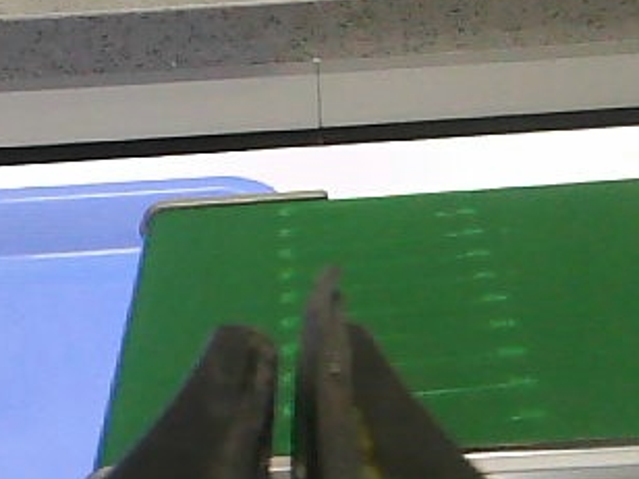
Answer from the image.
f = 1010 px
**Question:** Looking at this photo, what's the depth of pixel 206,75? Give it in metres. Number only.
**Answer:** 0.598

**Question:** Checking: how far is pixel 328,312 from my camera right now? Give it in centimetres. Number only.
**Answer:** 10.8

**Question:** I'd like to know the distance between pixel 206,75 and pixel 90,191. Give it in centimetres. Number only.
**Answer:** 11.6

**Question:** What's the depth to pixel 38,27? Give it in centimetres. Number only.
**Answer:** 57.1

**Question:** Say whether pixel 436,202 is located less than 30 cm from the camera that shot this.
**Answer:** no

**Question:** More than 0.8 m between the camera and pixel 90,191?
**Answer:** no

